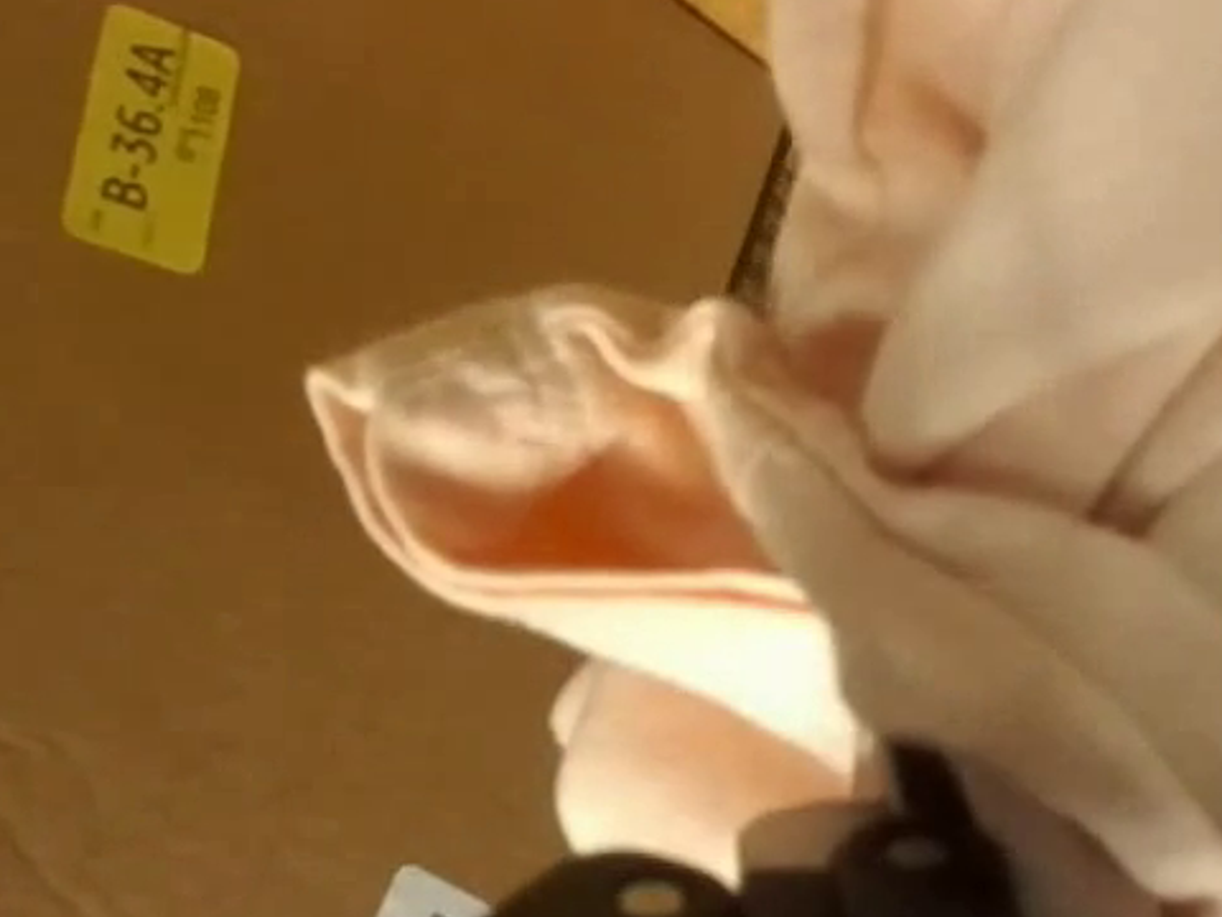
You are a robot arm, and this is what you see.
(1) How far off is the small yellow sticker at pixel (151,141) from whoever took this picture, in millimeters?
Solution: Roughly 342 millimeters.
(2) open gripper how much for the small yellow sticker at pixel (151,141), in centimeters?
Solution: Roughly 2.8 centimeters.
